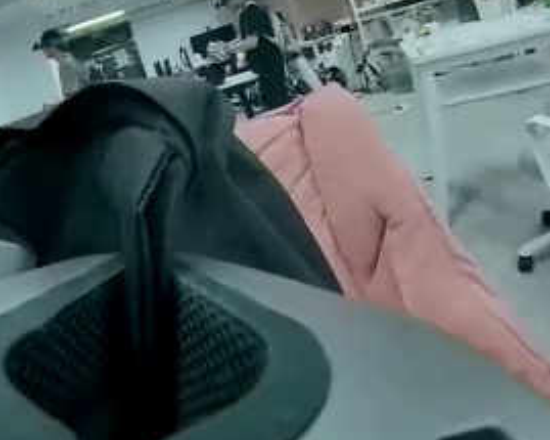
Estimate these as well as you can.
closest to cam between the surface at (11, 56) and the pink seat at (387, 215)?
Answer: the pink seat at (387, 215)
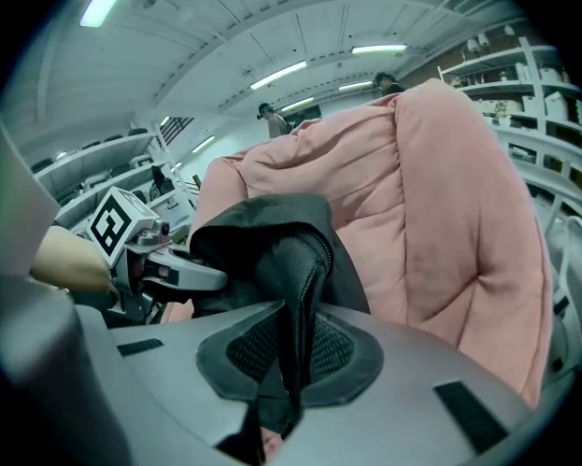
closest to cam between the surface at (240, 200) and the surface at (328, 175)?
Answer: the surface at (328, 175)
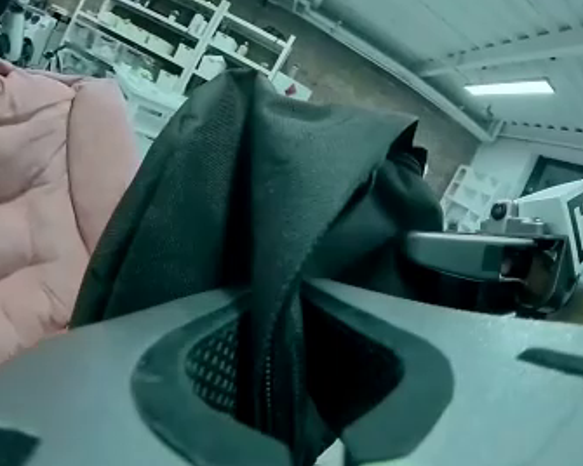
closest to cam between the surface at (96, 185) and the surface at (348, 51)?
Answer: the surface at (96, 185)
